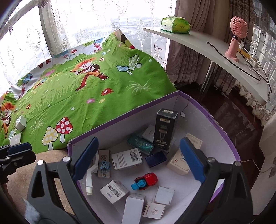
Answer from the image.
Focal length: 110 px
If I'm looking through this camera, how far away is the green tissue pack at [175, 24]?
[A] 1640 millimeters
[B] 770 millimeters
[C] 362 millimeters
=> C
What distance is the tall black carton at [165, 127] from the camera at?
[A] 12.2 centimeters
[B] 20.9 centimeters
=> B
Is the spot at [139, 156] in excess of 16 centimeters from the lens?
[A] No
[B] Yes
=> B
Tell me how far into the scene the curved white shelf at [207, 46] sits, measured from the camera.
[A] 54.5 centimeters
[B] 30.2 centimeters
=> B
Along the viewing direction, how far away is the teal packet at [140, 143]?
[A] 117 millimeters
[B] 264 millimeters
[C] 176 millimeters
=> B
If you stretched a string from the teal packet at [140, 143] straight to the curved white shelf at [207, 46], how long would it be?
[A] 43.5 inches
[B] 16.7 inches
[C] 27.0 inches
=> B
